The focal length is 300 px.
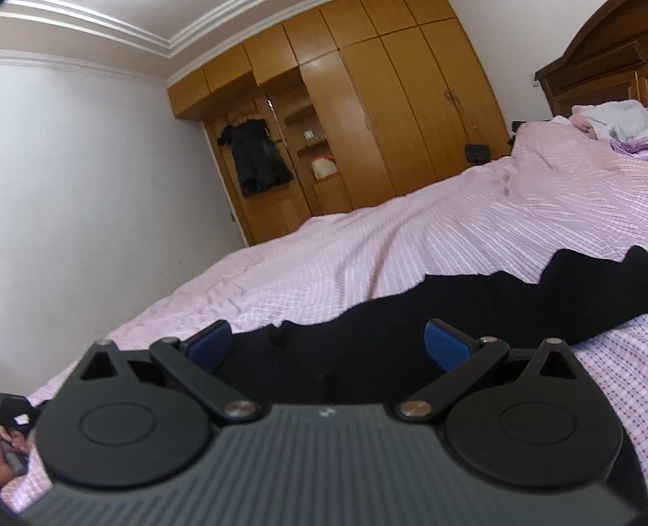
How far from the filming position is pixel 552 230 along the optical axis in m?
0.369

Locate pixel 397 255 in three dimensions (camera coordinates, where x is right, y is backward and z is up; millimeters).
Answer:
(128, -557, -3)

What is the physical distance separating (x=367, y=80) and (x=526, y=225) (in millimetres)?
2565

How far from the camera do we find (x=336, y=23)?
2.339m

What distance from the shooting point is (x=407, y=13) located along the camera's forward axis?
85.91 inches

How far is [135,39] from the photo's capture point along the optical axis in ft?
5.850

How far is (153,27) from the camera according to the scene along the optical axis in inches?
72.68

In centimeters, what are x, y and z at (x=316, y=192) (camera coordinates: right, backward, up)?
(-12.9, -306.7, 63.3)

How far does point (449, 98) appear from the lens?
2376 millimetres

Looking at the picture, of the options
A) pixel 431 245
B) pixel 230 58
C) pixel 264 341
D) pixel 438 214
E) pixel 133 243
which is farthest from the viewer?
pixel 230 58

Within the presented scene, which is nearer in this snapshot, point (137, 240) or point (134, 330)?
point (134, 330)

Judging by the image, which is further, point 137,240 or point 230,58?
point 230,58

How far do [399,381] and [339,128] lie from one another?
8.923 feet

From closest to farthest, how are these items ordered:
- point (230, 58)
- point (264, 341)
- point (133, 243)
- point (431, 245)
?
point (264, 341) → point (431, 245) → point (133, 243) → point (230, 58)

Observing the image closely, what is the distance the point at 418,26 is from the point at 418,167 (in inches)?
57.80

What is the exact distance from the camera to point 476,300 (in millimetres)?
305

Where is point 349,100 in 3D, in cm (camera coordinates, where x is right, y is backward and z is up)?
(18.8, -254.3, 142.7)

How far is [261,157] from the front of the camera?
324.3 cm

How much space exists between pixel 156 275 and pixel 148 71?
88.38 inches

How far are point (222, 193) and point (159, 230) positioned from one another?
1302 mm

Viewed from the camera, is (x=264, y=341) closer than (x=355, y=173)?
Yes

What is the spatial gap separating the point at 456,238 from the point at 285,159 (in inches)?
125.19

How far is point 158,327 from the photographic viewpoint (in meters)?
0.693
